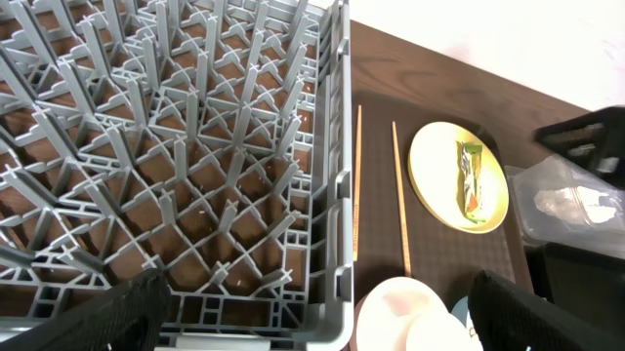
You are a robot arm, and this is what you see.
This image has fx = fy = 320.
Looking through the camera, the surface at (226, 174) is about 0.36 m away.
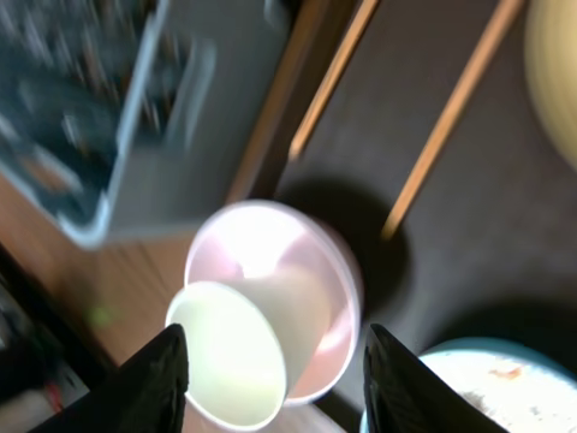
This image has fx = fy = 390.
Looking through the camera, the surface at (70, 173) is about 0.28 m away.
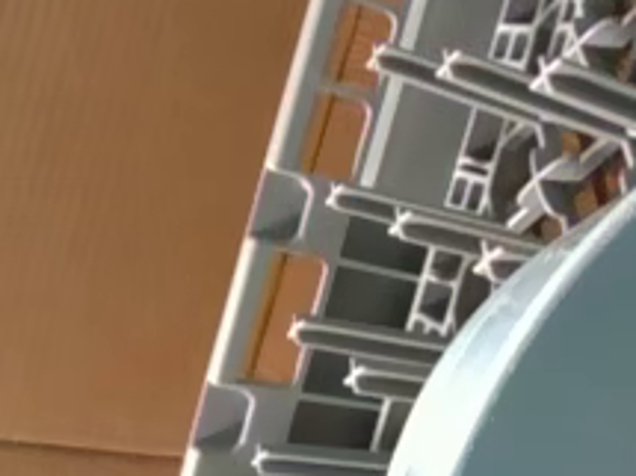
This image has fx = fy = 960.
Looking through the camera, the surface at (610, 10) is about 0.37 m away.
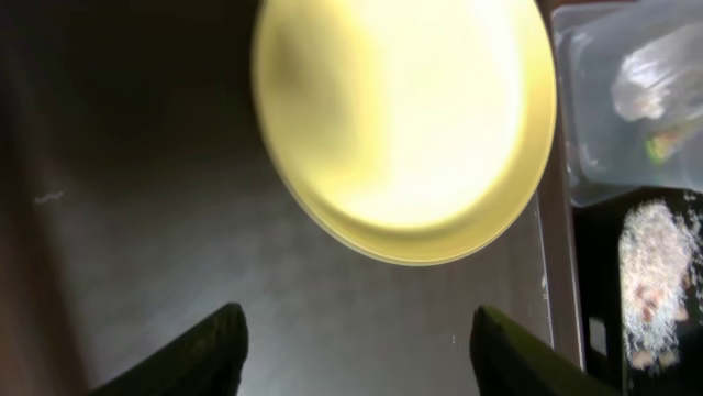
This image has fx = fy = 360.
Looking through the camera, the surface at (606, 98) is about 0.26 m away.
